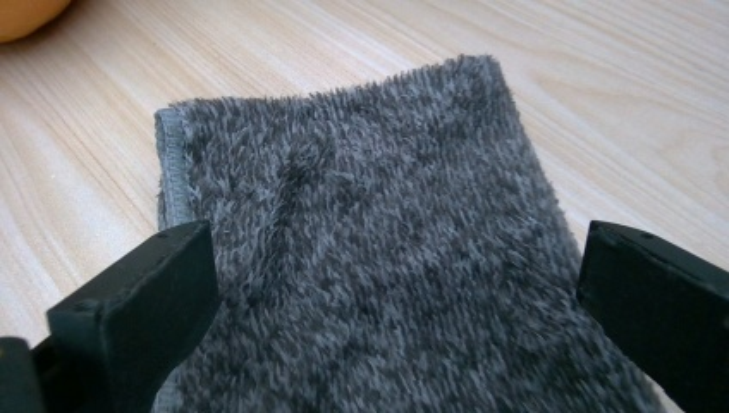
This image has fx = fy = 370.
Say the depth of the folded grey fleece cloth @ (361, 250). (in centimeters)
11.8 cm
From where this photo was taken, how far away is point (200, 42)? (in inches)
7.2 in
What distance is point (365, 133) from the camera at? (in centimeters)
13.7 cm
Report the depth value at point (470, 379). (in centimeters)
10.4 cm
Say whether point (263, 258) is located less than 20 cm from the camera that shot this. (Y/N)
Y
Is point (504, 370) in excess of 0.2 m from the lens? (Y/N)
N
